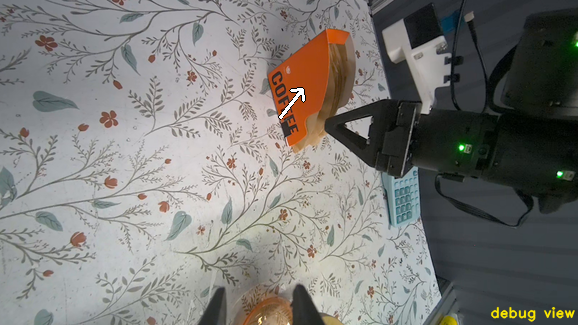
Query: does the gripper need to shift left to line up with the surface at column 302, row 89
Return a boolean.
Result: false
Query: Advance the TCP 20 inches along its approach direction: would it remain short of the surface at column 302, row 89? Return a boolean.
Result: false
